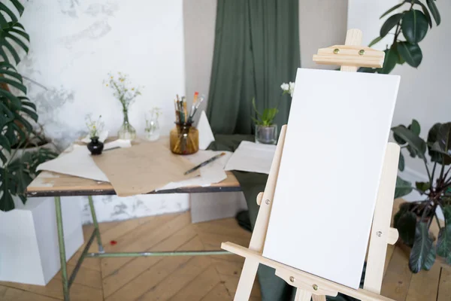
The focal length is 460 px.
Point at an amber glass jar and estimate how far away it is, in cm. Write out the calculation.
Pixel: (184, 139)
Edges: (177, 123), (189, 153)
Size in pixels = sqrt((189 - 177)^2 + (153 - 123)^2) = 32 px
True size ≈ 14.7 cm
Distance from the camera = focal length * true size / size in pixels = 460 * 14.7 / 32 = 211.3 cm
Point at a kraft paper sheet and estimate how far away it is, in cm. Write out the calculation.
Pixel: (143, 168)
Edges: (100, 168), (198, 170)
Size in pixels = sqrt((198 - 100)^2 + (170 - 168)^2) = 98 px
True size ≈ 41.4 cm
Distance from the camera = focal length * true size / size in pixels = 460 * 41.4 / 98 = 194.3 cm
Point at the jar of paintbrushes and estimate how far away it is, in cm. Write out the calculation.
Pixel: (185, 126)
Edges: (182, 153), (194, 93)
Size in pixels = sqrt((194 - 182)^2 + (153 - 93)^2) = 61 px
True size ≈ 27.9 cm
Distance from the camera = focal length * true size / size in pixels = 460 * 27.9 / 61 = 210.4 cm
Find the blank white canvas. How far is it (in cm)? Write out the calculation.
Pixel: (331, 172)
Edges: (311, 273), (350, 73)
Size in pixels = sqrt((350 - 311)^2 + (273 - 73)^2) = 204 px
True size ≈ 64.1 cm
Distance from the camera = focal length * true size / size in pixels = 460 * 64.1 / 204 = 144.5 cm
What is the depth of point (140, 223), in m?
2.733
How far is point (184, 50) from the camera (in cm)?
247.0
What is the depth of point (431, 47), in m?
2.781
